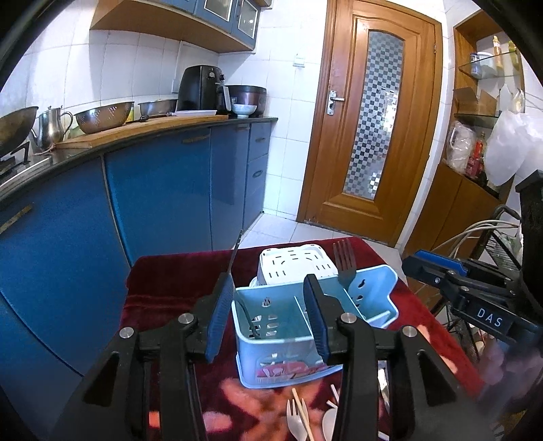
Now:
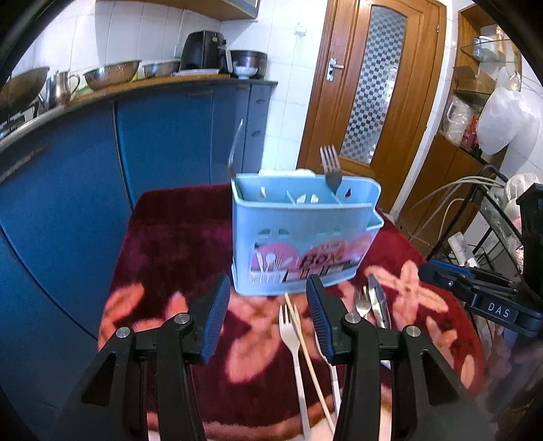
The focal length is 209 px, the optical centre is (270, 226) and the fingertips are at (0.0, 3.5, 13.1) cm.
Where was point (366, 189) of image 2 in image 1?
[380, 278]
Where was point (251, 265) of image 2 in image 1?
[257, 374]
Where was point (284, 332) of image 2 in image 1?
[291, 425]
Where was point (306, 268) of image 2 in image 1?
[315, 368]
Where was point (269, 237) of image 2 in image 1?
[276, 357]
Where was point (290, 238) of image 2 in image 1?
[298, 356]
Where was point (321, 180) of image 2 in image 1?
[333, 279]
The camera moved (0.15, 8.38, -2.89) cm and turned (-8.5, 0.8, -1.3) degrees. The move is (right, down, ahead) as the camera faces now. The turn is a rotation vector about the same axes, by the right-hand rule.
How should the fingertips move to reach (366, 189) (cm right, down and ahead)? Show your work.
Match in image 1: (380, 278)
Lens distortion: too large to triangulate
Depth by eye: about 27.3 cm
Right of the camera: about 13.6 cm
Down from the camera: about -5.2 cm
Offset = (right, down, depth) - fingertips = (13.6, -5.2, 27.3) - (0.0, 3.5, 13.1) = (13.6, -8.7, 14.2) cm
Is that point where the fingertips would close? no
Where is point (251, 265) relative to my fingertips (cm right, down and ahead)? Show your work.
Match in image 1: (257, 374)
Lens distortion: too large to triangulate
Depth by eye: about 22.8 cm
Right of the camera = (x - centre x) * depth / focal length = (251 - 270) * 22.8 / 209 = -2.1 cm
Down from the camera = (y - centre y) * depth / focal length = (265 - 226) * 22.8 / 209 = 4.3 cm
Offset = (right, down, depth) - fingertips = (-2.1, 4.3, 22.8) - (0.0, 3.5, 13.1) = (-2.1, 0.8, 9.7) cm
Is that point where the fingertips would close? no
